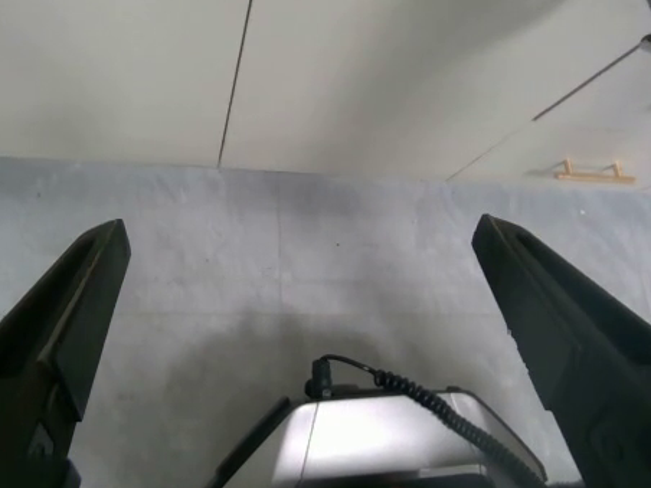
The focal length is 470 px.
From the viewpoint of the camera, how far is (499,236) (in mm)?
138

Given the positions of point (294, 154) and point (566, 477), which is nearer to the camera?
point (294, 154)

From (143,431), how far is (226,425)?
5.03 inches

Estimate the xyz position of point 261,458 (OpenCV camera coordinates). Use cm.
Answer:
(-7.4, 24.5, 52.2)

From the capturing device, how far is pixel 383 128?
542 mm

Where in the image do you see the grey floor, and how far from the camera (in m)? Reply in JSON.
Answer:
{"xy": [285, 262], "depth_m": 0.761}

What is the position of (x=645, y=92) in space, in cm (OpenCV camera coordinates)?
(33.1, -15.8, 52.9)

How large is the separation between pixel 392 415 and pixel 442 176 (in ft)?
1.137

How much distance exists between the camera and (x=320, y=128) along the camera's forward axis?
52.6 centimetres

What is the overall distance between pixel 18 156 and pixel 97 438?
0.421 m

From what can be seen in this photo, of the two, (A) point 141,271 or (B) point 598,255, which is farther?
(B) point 598,255

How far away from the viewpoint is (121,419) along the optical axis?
2.194 ft

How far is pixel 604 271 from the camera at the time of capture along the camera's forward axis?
3.255 ft

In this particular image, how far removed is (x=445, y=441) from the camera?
1.947ft

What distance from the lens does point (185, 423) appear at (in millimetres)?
697

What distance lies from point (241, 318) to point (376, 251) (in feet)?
0.846

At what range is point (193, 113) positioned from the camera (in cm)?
46.9

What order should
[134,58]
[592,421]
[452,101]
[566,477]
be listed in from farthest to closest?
[566,477]
[452,101]
[134,58]
[592,421]
